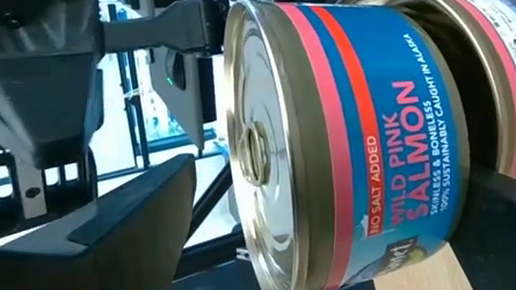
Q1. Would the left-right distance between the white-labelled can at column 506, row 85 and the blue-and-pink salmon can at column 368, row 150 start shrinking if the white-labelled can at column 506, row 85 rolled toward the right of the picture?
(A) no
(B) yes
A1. (A) no

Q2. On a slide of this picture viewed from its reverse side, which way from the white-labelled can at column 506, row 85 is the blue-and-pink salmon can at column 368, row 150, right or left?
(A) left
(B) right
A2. (B) right

